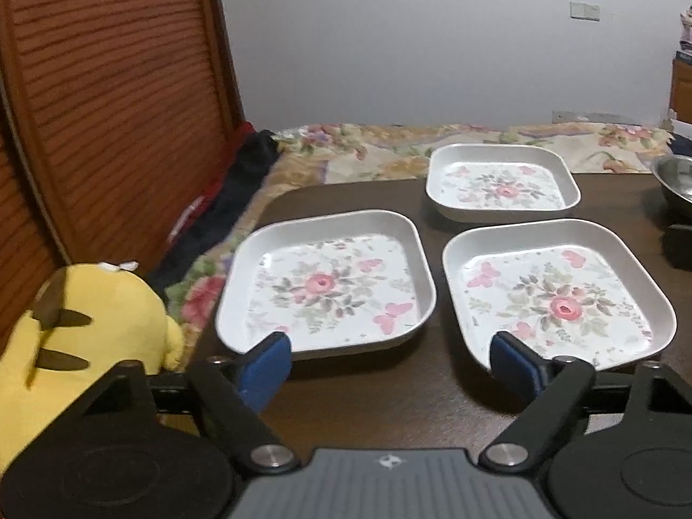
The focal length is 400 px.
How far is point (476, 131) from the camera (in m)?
1.275
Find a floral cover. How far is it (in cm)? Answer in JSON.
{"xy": [318, 154], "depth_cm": 112.6}
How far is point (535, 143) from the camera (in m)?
1.172
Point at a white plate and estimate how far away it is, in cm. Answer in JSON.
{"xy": [345, 282], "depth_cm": 30.5}
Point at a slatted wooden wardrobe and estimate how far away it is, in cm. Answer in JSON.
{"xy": [101, 103], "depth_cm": 55.6}
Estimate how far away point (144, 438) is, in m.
0.056
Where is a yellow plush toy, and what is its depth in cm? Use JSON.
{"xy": [95, 316], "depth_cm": 40.4}
